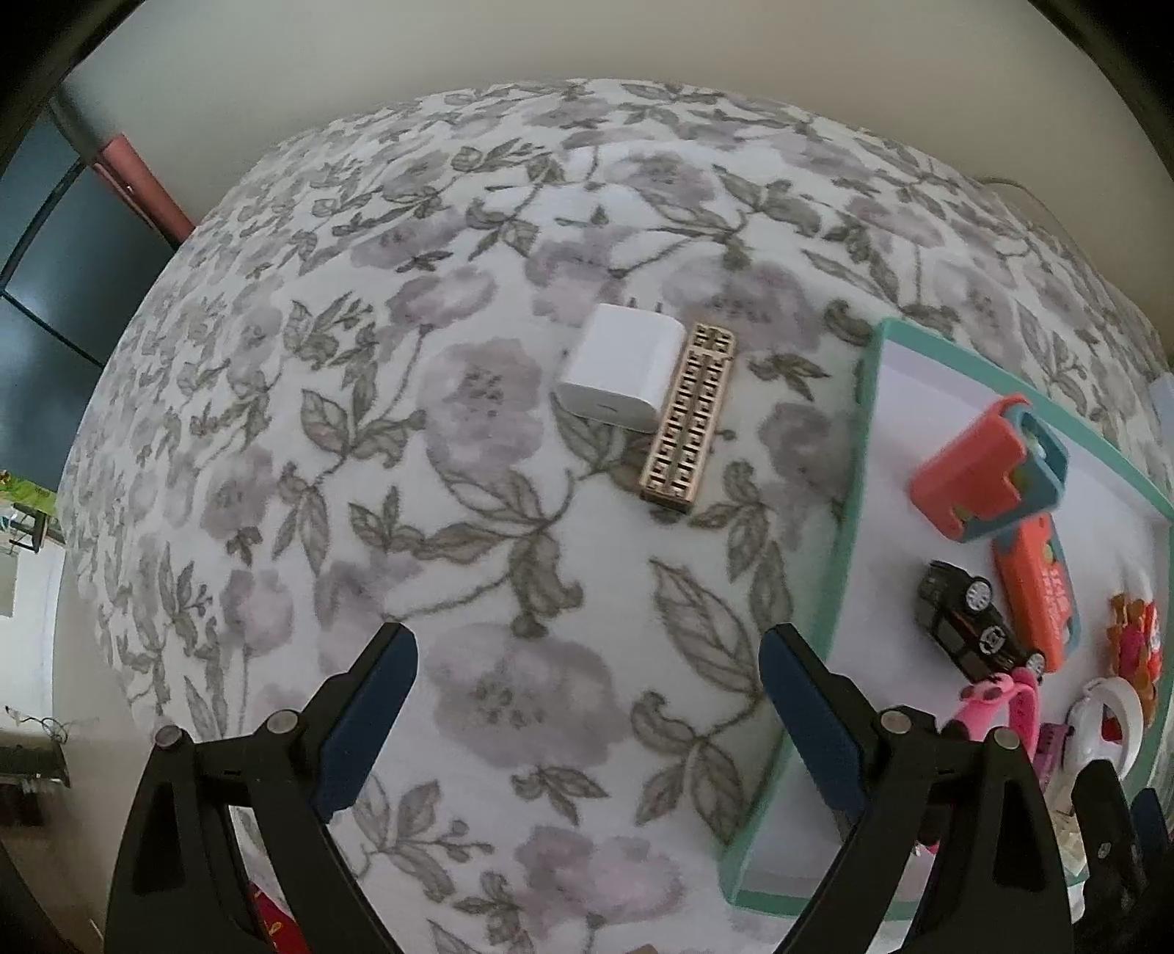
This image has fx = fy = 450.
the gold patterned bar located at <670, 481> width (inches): 0.8
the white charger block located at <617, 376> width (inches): 1.6
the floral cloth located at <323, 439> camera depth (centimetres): 20.9
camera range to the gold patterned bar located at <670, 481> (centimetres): 15.9
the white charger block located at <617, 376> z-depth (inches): 6.4
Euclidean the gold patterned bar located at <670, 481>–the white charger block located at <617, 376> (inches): 1.7
